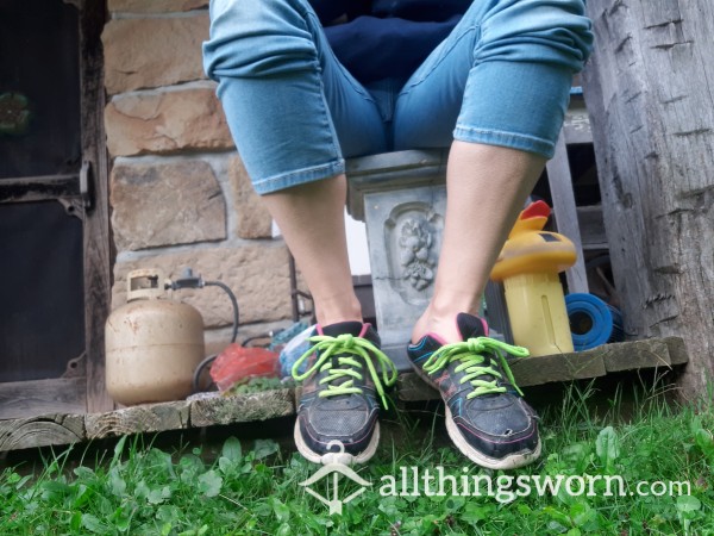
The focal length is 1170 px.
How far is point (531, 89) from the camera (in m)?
2.356
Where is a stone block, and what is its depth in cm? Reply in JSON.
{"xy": [231, 269], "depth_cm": 362.7}
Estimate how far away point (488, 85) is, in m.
2.371
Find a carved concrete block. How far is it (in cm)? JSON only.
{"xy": [400, 235], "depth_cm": 284.1}
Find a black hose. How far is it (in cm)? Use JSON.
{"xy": [232, 336], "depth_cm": 358.1}
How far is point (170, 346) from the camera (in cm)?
331.6
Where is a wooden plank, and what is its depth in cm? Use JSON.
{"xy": [567, 212], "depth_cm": 393.9}
